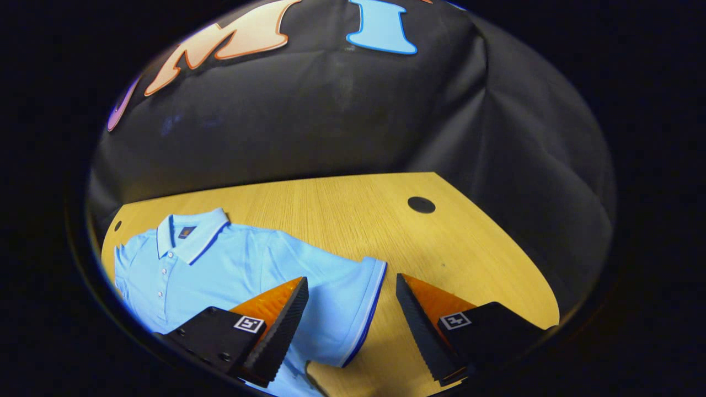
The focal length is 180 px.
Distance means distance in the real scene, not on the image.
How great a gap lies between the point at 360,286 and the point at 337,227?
10.7 cm

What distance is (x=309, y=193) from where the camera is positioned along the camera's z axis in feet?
1.05

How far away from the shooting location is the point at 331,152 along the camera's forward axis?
0.36m

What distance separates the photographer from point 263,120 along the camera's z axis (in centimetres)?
26.8

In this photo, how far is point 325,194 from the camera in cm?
32.2

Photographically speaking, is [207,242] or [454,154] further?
[454,154]

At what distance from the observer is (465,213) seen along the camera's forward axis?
0.30m

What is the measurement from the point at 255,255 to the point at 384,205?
0.732ft

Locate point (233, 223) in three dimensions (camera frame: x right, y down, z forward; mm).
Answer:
(-197, 38, 237)

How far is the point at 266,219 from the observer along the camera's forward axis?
25.6 centimetres

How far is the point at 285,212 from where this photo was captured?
10.71 inches

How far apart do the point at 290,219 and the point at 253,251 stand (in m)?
0.08

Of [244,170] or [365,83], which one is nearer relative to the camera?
[365,83]

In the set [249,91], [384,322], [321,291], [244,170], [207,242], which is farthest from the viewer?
[244,170]

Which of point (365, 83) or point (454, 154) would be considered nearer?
point (365, 83)

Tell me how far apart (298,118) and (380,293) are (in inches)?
13.69

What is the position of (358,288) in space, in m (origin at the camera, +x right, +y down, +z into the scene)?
(0.005, 0.104, 0.168)

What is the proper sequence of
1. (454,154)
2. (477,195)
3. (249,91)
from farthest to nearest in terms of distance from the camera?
(477,195) > (454,154) > (249,91)

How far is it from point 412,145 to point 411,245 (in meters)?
0.31

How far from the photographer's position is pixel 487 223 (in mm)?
274

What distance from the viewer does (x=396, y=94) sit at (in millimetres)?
308

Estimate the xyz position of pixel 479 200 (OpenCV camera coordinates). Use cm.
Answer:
(50.6, -1.2, 57.9)

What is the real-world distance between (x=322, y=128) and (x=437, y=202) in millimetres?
284
